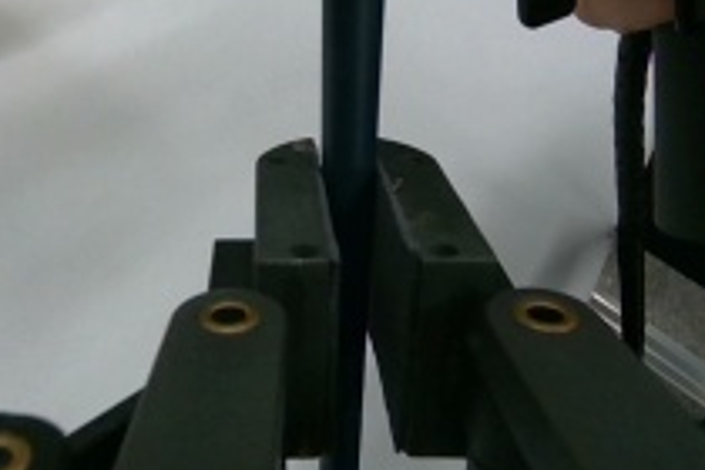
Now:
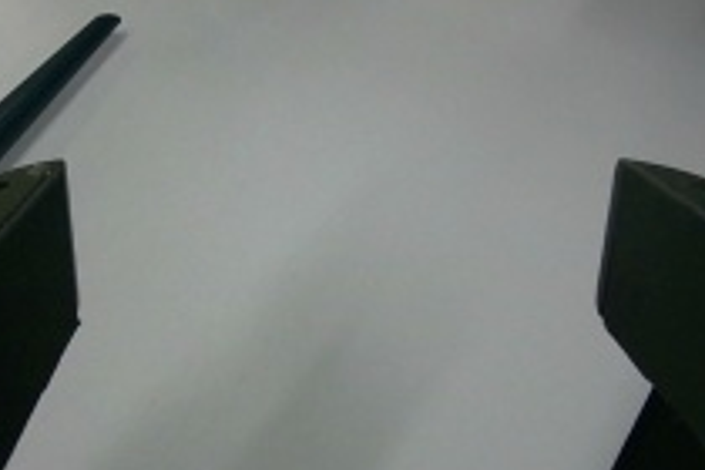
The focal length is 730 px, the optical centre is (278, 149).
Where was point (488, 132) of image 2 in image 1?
hidden
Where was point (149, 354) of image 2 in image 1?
out of view
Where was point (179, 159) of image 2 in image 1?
out of view
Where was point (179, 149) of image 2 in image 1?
out of view
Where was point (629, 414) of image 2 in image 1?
out of view
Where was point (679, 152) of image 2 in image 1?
hidden
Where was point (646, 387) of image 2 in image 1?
out of view
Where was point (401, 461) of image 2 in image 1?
out of view
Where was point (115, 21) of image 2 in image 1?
out of view
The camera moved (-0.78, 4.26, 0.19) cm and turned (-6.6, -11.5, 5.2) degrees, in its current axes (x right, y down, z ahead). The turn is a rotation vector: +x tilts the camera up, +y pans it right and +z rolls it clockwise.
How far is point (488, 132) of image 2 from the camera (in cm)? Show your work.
Same point in image 1: hidden, so can't triangulate
Depth by eye ≈ 22.9 cm
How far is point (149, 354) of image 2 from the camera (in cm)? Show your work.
Same point in image 1: out of view, so can't triangulate
Depth by eye ≈ 17.0 cm
